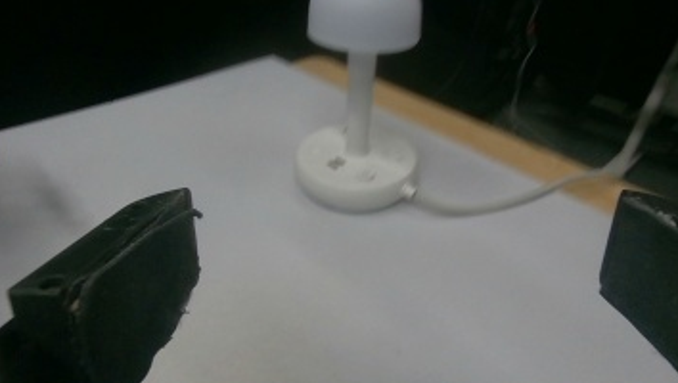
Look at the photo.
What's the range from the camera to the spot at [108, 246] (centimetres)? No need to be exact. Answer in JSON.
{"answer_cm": 7}
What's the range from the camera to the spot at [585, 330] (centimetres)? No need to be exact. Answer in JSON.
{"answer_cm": 28}
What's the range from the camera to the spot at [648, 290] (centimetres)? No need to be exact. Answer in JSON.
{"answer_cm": 7}
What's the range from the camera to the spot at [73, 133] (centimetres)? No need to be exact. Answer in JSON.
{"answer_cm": 47}
